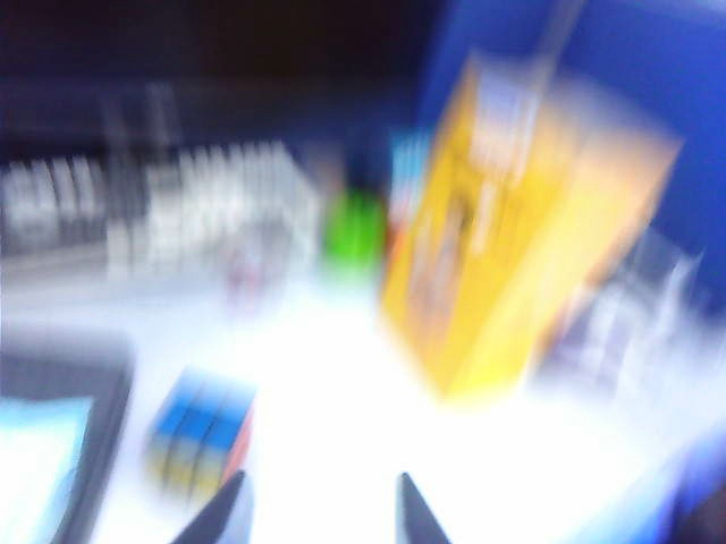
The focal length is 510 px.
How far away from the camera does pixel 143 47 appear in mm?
450

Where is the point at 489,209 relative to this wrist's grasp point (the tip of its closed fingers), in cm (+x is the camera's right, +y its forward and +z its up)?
(10.2, 31.4, 8.9)

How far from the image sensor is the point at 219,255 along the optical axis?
57.0 centimetres

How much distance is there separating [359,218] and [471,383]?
307 mm

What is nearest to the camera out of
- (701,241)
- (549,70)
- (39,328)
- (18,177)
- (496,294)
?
(496,294)

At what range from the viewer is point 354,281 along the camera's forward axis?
2.111 feet

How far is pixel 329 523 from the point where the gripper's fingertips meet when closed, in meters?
0.332

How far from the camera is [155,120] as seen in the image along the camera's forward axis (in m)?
0.495

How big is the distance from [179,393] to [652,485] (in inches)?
16.68

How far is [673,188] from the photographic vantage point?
2.459ft

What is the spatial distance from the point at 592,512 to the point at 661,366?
0.923 ft

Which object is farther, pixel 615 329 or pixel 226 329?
pixel 615 329

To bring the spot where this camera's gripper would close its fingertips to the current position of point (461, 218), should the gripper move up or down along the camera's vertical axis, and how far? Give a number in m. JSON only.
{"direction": "up", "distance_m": 0.085}

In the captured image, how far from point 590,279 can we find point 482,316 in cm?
9.7

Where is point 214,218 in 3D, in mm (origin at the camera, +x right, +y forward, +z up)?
(-189, 620, 66)

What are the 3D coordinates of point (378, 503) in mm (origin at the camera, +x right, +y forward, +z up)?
(5, 412, -184)

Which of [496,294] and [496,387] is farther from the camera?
[496,387]

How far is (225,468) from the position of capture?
35.1 cm

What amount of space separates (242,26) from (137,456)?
0.386m

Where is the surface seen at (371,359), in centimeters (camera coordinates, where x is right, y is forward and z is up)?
(-0.1, 54.7, -9.2)

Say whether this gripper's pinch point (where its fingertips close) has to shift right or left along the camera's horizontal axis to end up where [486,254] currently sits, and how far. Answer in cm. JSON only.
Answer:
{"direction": "right", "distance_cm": 10.1}

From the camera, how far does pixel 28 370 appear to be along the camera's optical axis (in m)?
0.411

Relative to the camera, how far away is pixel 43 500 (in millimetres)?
297

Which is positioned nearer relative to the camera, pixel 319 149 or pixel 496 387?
pixel 496 387

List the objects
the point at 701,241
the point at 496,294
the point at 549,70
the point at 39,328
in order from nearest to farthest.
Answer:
the point at 496,294, the point at 39,328, the point at 701,241, the point at 549,70

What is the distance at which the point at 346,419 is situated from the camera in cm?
47.3

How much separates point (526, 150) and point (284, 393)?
0.984 ft
